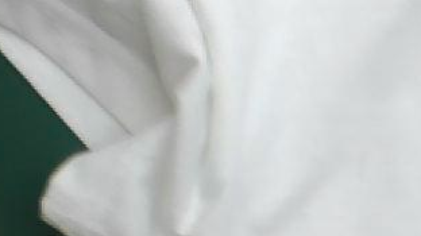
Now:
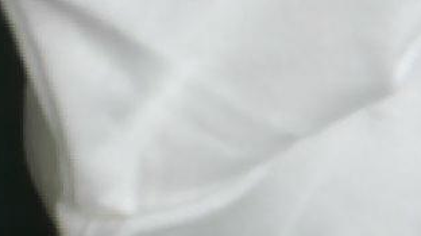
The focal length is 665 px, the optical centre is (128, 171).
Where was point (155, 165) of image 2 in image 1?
out of view
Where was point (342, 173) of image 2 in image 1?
[290, 235]
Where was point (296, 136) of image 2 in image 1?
[261, 223]
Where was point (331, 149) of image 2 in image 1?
[281, 225]
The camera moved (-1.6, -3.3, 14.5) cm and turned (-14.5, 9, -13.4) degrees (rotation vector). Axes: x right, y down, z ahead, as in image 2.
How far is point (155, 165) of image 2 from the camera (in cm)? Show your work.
In image 1: out of view, so can't triangulate
Depth ≈ 10.9 cm
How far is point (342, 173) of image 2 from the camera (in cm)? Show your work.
In image 1: (290, 235)
Lens distortion: small
Without the rotation = (290, 235) rotated by (14.5, -9, 13.4) degrees = (184, 91)
Shift in x = 184 - 342 = -158 px
Pixels from centre = 184 - 128 = 56 px
Depth = (focal length × move right - pixels from centre × move ahead) / shift = (665 × (-1.6) - 56 × 14.5) / (-158) = (-1064 - 812) / (-158) = -1876 / (-158) = 11.9 cm
